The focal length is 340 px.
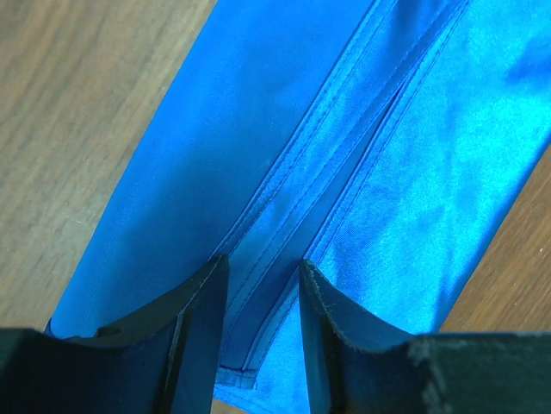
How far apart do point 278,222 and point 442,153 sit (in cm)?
8.9

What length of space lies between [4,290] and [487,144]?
9.15 inches

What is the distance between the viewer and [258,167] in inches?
5.74

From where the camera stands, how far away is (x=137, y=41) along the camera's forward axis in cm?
13.1

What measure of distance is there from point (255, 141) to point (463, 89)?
10.6 cm

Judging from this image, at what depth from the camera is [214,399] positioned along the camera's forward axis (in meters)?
0.166

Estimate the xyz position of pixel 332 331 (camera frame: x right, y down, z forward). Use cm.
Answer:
(1.1, 2.6, 7.2)

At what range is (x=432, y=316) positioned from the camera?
18.3 centimetres

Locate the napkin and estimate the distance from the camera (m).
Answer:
(413, 172), 0.165 m

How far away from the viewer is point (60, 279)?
14.1 cm

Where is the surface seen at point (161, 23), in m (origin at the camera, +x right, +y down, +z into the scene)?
(-0.047, -0.073, 0.131)

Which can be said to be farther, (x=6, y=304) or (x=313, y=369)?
(x=6, y=304)

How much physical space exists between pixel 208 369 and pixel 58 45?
130 millimetres

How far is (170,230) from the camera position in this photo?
5.60 inches

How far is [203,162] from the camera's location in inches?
5.52

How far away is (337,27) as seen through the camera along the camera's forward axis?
0.462 ft

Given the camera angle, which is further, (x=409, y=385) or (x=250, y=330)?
(x=250, y=330)
